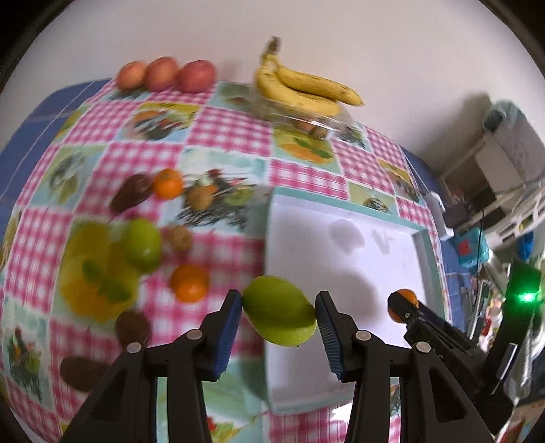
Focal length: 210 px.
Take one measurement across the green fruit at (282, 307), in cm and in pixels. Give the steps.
Actual span ≈ 3.5 cm
Edges: (255, 330), (302, 292)
Span in the image = sqrt((302 - 255)^2 + (330 - 292)^2) = 60 px
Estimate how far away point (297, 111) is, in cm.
28.8
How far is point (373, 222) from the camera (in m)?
0.292
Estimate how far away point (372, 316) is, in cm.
23.2
